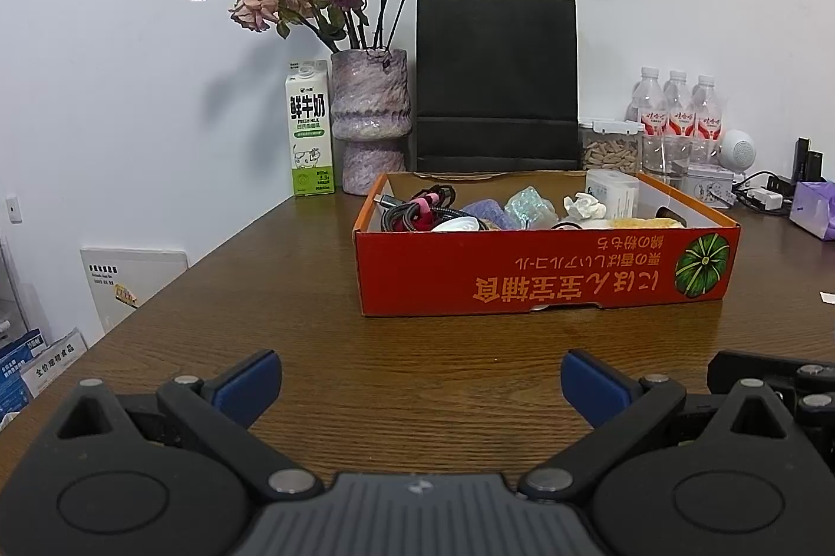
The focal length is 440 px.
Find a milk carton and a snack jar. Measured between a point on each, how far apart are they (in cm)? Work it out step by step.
Milk carton: pixel (309, 130), depth ~ 71.5 cm
Snack jar: pixel (611, 148), depth ~ 65.0 cm
Gap in the image plane ~ 49.7 cm
Depth gap = 71.5 - 65.0 = 6.5 cm
Straight-line distance = sqrt(gap in the image plane**2 + depth gap**2) = sqrt(49.7**2 + 6.5**2) = 50.1 cm
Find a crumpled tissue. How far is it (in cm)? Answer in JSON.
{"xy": [585, 205], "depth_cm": 39.1}
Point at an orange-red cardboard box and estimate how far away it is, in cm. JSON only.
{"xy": [544, 271], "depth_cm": 32.3}
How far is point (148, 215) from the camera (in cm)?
92.9
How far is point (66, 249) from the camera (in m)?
1.010
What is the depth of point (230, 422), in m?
0.074
